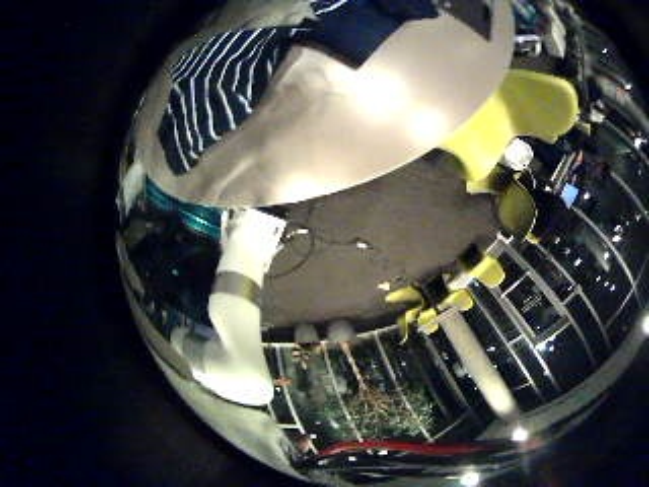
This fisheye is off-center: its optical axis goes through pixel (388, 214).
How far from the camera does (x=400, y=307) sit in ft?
10.034

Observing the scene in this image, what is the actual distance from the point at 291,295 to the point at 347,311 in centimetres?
110.5

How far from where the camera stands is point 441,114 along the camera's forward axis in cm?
22.0

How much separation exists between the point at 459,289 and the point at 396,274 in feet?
4.860

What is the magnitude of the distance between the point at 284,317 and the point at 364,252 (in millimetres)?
1864

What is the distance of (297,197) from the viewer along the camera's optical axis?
21.2 cm

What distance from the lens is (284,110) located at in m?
0.139

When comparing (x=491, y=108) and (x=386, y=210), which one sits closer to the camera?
(x=491, y=108)

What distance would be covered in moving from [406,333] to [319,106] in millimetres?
2515

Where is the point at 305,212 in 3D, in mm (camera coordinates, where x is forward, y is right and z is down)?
(1031, -618, -18)

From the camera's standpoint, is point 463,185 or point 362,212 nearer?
point 362,212

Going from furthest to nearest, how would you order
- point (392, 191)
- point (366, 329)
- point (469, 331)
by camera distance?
1. point (366, 329)
2. point (469, 331)
3. point (392, 191)

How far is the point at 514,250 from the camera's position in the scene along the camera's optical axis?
8.431 feet

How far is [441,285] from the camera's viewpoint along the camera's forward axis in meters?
2.727

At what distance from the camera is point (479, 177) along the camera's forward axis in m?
0.851

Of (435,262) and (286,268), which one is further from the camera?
(435,262)

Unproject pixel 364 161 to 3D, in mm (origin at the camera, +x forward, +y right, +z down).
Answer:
(223, -38, -81)

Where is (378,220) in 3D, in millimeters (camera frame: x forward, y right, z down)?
(1336, -98, 50)

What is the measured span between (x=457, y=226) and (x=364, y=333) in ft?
9.658

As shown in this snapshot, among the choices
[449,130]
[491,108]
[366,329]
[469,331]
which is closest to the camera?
[449,130]

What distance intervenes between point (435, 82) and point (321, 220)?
1.144 m

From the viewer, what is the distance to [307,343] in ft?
5.966

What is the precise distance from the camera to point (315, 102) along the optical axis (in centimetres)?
14.9
